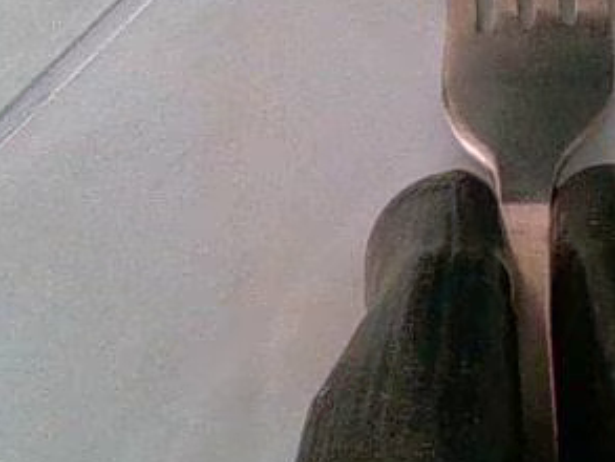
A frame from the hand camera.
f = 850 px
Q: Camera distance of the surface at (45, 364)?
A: 120 millimetres
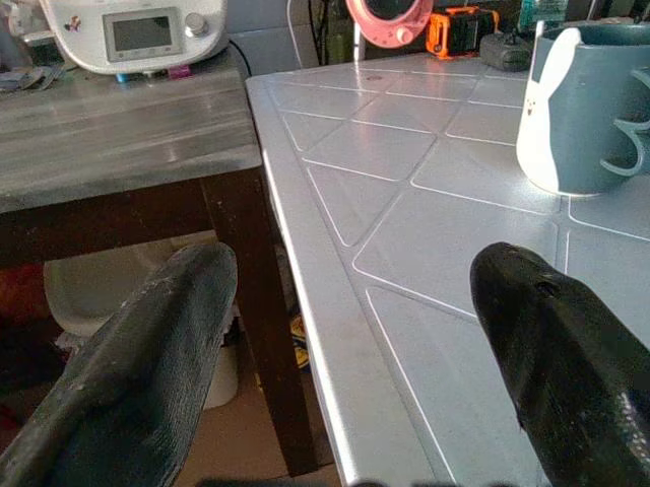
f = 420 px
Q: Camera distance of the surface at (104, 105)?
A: 564 millimetres
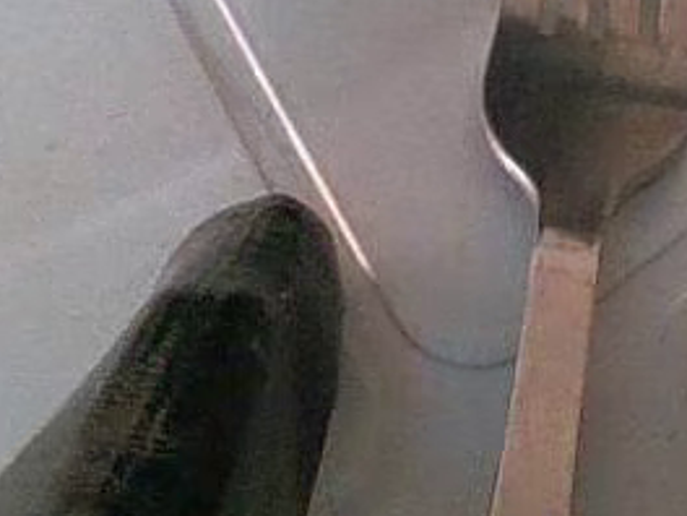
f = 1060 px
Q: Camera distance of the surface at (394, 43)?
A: 119 millimetres
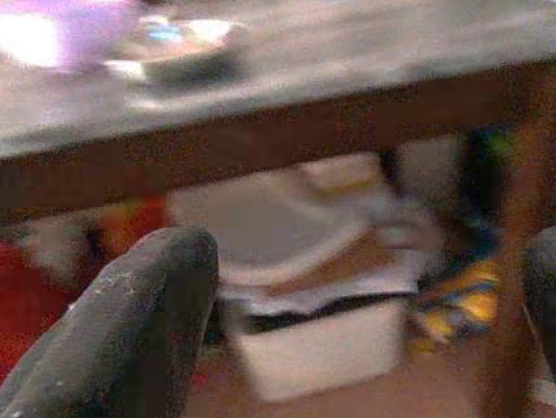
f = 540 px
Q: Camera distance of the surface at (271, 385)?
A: 952 millimetres
